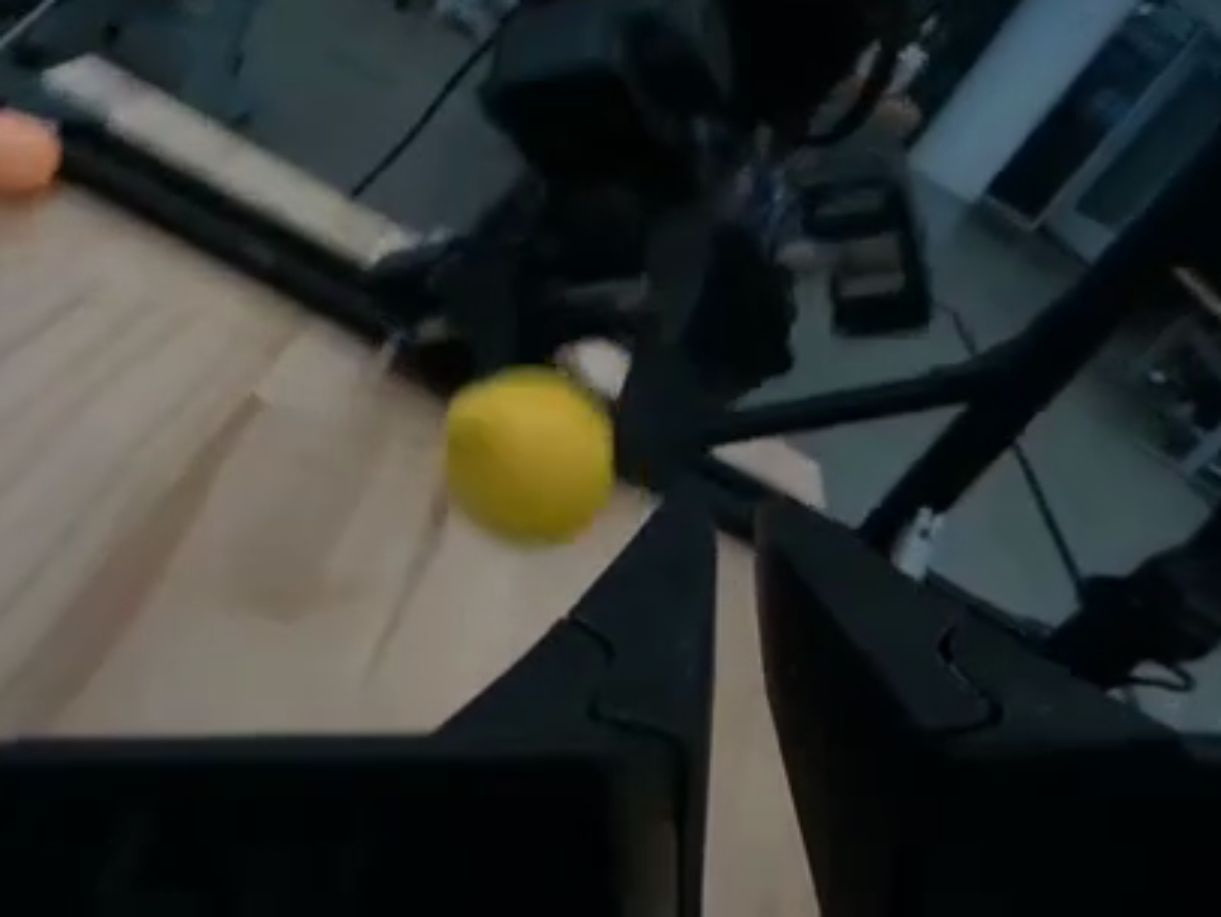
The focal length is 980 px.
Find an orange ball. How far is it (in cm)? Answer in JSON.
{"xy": [10, 145], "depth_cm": 62.1}
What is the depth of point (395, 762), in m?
0.04
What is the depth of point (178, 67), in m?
2.60
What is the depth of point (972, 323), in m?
4.54
